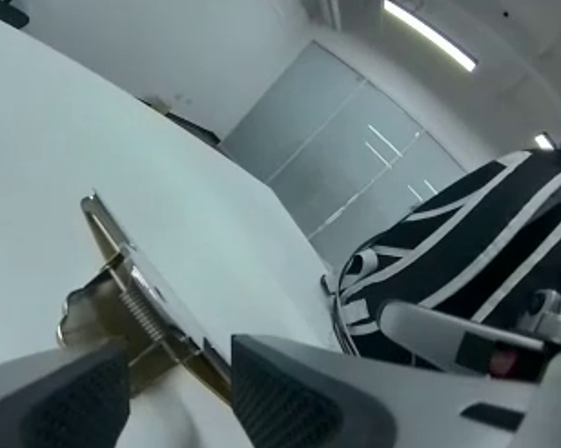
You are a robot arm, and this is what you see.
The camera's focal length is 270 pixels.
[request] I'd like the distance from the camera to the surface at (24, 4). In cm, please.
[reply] 105.7 cm
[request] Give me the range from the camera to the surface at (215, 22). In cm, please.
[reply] 275.0 cm
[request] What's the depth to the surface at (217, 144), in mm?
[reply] 4701 mm
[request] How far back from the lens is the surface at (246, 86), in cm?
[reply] 424.5 cm
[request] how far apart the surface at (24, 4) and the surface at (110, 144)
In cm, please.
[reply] 237.1 cm
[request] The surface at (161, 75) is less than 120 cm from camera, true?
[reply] no
